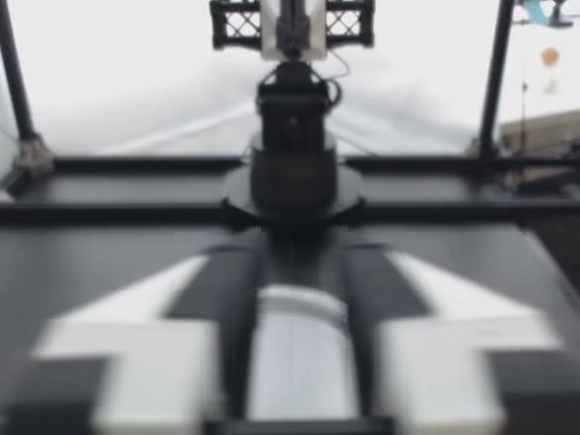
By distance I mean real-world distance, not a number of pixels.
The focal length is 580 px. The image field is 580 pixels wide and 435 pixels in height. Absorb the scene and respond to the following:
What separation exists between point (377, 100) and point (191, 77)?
13.42 inches

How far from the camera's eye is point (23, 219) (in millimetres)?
741

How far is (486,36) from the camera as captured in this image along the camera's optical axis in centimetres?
98.3

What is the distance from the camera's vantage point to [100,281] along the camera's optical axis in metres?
0.61

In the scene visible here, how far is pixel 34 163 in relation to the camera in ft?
2.88

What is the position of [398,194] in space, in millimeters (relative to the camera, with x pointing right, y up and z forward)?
(125, 28, 805)

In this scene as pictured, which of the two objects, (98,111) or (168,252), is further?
(98,111)

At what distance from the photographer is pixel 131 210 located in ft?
2.44

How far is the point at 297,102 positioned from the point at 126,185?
328mm

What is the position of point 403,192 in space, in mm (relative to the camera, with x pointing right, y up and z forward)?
(134, 31, 811)

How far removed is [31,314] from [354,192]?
385 mm

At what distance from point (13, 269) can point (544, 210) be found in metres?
0.65

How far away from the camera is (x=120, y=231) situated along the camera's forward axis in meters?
0.71

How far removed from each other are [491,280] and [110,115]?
75.5cm

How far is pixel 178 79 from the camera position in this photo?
3.457ft

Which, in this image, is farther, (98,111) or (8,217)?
(98,111)

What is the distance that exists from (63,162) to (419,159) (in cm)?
54.0

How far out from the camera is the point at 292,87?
63.2 centimetres

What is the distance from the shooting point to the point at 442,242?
68.4 centimetres

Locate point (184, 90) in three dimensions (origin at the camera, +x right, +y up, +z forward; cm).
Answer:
(-22.7, 23.0, 106.5)

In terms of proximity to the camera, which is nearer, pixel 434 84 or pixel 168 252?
pixel 168 252
